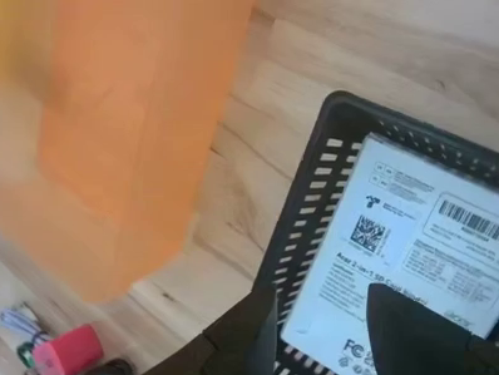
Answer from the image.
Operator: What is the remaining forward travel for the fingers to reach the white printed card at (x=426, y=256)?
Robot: About 7.1 centimetres along the axis.
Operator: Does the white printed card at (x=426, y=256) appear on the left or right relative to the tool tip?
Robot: Right, judging by the image.
